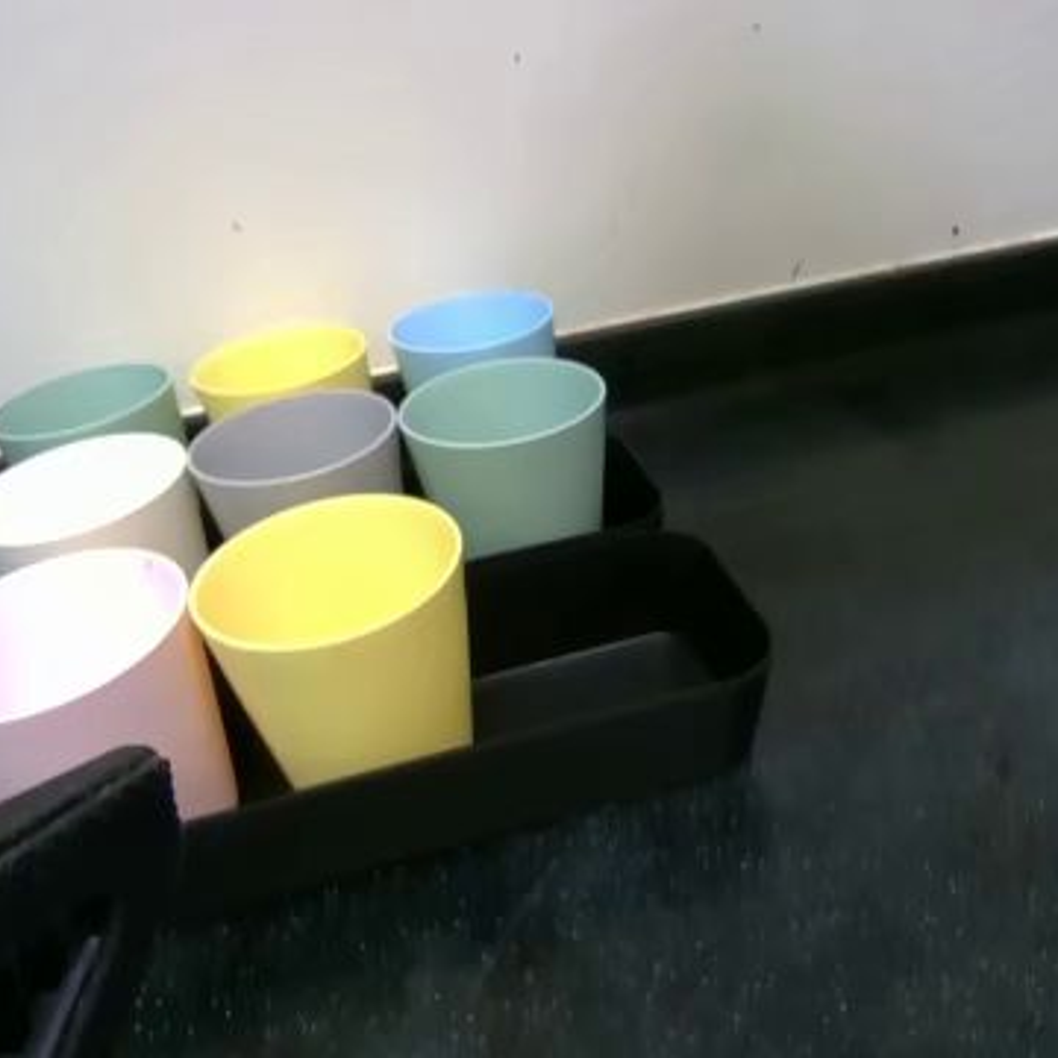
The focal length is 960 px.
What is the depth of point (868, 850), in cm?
26.9
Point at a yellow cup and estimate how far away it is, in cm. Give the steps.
Pixel: (386, 703)
Endpoints: (225, 667), (463, 603)
Apparent size = sqrt((463 - 225)^2 + (667 - 603)^2) = 246 px
Real size: about 6.3 cm
Distance = focal length * real size / apparent size = 960 * 6.3 / 246 = 24.6 cm
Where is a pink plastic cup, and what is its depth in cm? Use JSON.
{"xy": [54, 648], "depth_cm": 28.3}
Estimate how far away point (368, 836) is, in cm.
27.0
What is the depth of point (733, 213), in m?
0.490
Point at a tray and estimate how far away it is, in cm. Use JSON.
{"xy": [615, 627], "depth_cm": 34.9}
